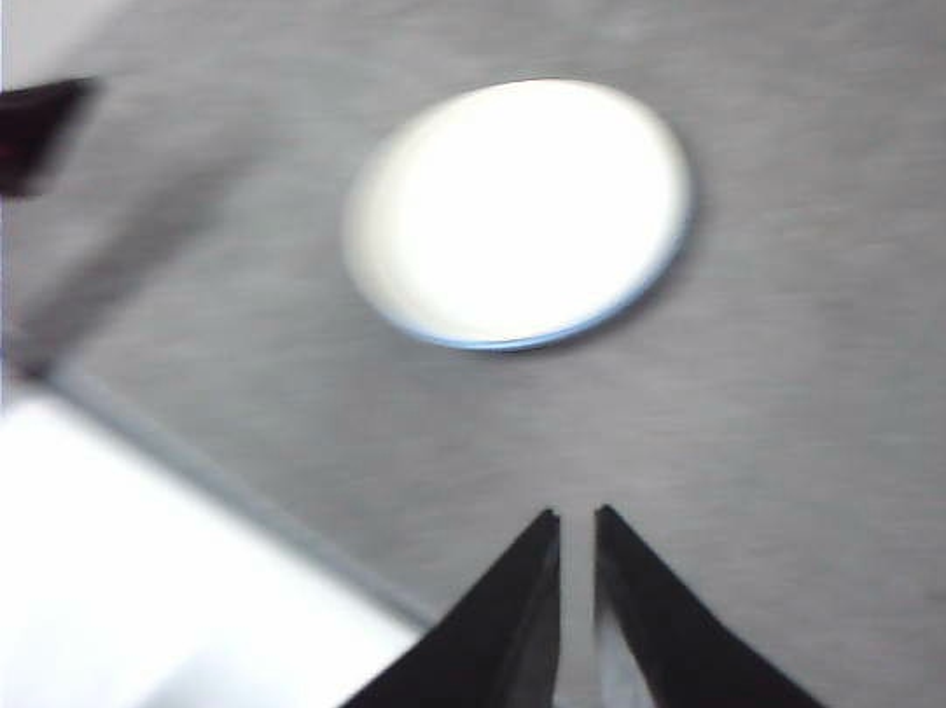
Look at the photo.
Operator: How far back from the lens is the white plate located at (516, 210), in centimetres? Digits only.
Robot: 51.8
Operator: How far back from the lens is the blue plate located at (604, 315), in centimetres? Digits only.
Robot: 46.2
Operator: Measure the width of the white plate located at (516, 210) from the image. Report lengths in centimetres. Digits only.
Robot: 24.6
